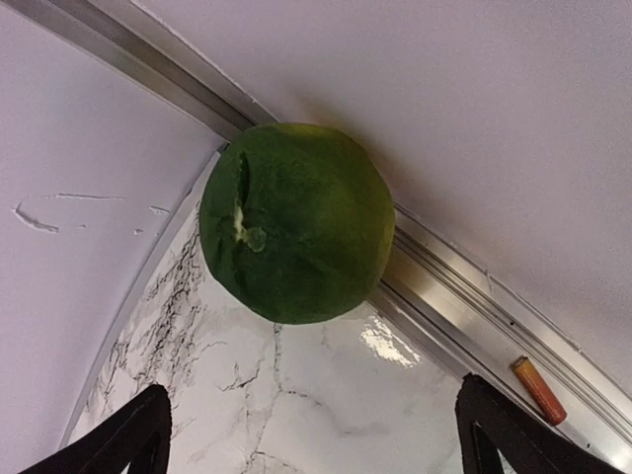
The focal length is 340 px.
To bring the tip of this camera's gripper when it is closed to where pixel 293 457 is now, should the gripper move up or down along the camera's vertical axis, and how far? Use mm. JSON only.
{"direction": "down", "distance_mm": 59}

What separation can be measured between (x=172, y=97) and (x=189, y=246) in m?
0.09

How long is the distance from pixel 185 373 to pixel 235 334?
4.8 centimetres

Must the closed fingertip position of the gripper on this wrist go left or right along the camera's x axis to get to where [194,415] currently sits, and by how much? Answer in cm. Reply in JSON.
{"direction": "left", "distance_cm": 6.9}

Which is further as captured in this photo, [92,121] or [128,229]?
[128,229]

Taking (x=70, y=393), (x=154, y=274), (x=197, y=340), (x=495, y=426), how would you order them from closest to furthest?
(x=495, y=426) → (x=197, y=340) → (x=154, y=274) → (x=70, y=393)

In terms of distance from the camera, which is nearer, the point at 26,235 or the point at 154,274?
the point at 26,235

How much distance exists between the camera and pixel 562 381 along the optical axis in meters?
0.13

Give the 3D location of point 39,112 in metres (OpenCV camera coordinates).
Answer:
(-0.135, -0.062, 0.127)

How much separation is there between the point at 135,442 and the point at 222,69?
0.533 feet

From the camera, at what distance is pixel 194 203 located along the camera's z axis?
8.68 inches

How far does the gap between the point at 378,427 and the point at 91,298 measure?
0.22 meters

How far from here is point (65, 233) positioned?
17.7cm

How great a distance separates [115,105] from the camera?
157 millimetres

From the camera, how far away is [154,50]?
133mm

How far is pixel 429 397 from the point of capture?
4.93 inches

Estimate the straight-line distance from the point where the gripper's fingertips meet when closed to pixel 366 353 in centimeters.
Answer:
5.4

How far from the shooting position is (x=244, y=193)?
105 millimetres

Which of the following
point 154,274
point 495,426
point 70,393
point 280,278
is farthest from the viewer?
point 70,393

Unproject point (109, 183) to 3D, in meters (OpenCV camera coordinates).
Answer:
(-0.121, -0.031, 0.183)

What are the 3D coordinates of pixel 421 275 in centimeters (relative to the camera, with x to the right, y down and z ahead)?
(6.2, 2.2, 18.0)

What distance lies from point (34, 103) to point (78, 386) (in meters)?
0.26

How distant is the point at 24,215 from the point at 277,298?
163 mm

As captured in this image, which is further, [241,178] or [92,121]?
[92,121]

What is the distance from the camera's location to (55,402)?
239 mm

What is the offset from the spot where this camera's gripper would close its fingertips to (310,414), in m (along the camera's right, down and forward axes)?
(0.000, 0.033, 0.052)

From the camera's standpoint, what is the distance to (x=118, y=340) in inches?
8.64
